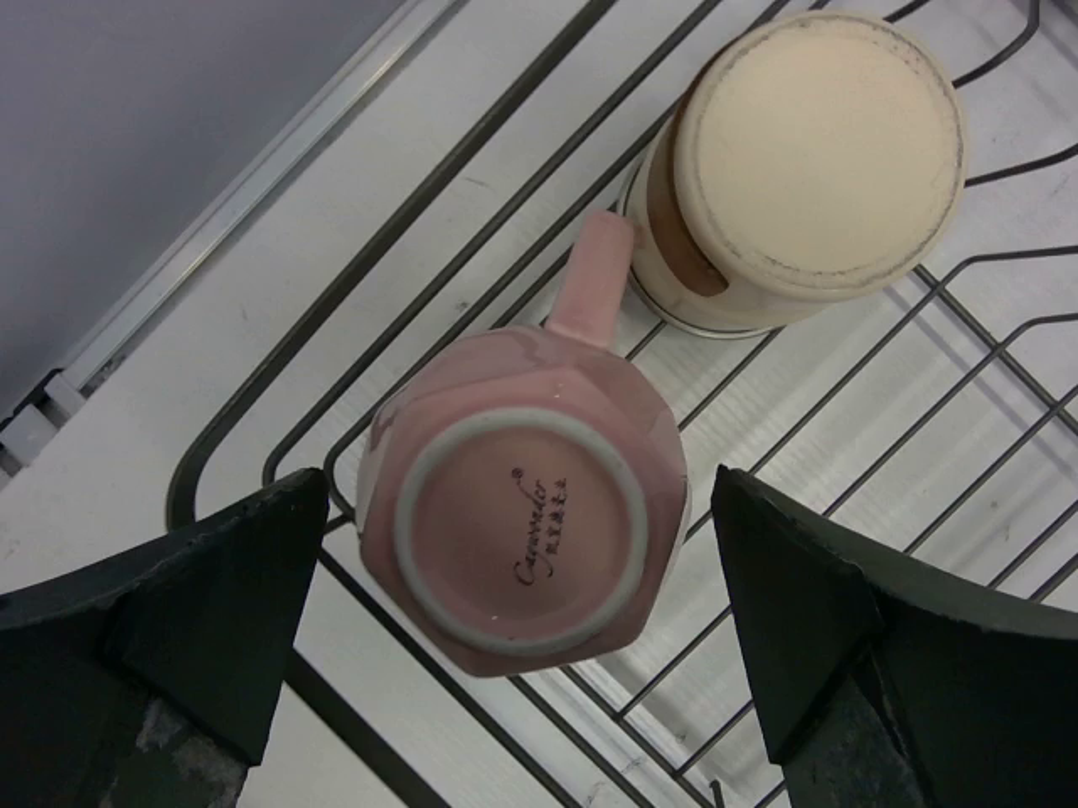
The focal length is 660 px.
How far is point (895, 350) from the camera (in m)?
0.250
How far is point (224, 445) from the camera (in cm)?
25.8
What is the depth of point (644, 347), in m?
0.250
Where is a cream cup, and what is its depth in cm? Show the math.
Position in the image: (817, 160)
Edges: (738, 37), (838, 302)
Size in pixels = sqrt((838 - 738)**2 + (302 - 37)**2) = 283 px
True size ~ 6.2 cm
Distance from the camera = focal length * true size / size in pixels = 660 * 6.2 / 283 = 14.5 cm
